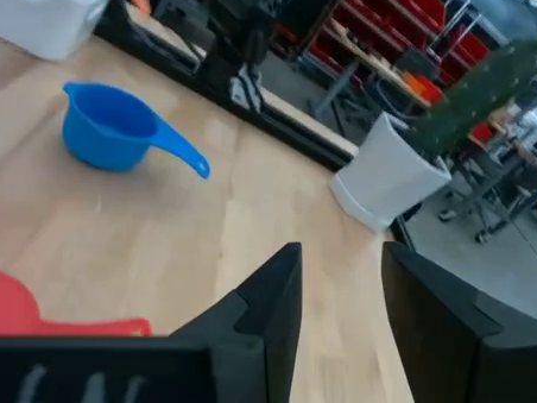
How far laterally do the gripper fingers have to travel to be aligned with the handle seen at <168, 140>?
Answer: left by 13.9 centimetres
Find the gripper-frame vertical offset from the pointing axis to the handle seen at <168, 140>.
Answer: down by 2.6 centimetres
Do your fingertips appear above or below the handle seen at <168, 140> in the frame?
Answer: below
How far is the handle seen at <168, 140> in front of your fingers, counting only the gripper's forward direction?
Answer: 25.7 centimetres
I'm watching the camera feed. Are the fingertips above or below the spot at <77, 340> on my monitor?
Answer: above
